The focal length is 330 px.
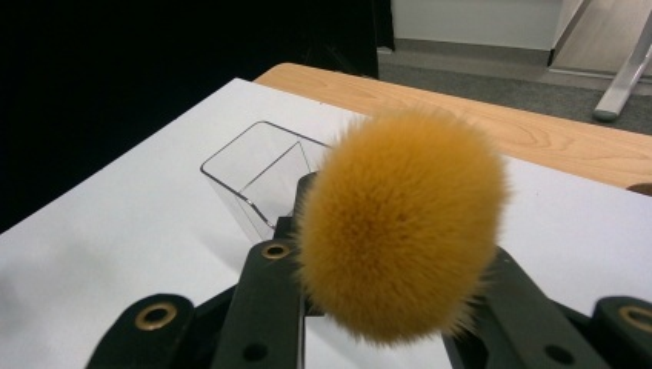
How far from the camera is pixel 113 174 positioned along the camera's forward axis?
0.438 m

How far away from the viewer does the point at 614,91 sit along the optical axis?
124.5 centimetres

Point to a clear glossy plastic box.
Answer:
[257, 174]

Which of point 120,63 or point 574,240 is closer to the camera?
point 574,240

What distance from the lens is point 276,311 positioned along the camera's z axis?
0.060 meters

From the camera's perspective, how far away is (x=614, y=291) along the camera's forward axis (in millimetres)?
208

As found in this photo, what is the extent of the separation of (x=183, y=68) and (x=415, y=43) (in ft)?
4.881

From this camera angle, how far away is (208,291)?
0.280 metres

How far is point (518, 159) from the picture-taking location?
0.331 metres

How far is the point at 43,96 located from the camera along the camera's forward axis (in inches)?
25.14

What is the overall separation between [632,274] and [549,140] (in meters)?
0.164

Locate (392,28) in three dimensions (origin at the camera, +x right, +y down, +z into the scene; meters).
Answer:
(0.387, -0.888, 1.881)

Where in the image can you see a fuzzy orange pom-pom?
[400,223]

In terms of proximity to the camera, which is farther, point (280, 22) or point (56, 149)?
point (280, 22)

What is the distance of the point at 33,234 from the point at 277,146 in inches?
13.57

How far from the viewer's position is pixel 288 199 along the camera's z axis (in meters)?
0.248

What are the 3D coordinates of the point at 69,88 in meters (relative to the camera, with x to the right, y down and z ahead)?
(-0.513, -0.196, 0.667)

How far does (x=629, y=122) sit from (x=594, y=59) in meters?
0.427

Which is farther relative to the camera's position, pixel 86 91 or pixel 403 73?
pixel 403 73
